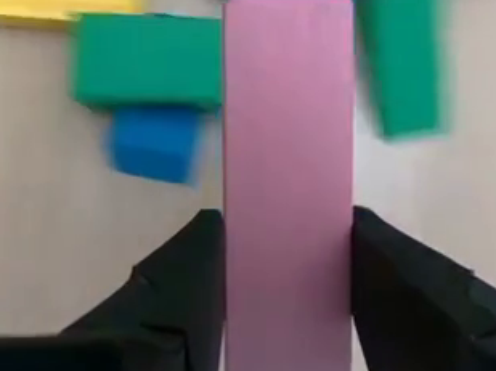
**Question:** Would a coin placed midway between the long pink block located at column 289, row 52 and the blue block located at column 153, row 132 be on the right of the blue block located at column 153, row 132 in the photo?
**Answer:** Yes

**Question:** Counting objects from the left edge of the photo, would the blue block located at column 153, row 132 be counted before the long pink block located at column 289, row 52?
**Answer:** Yes

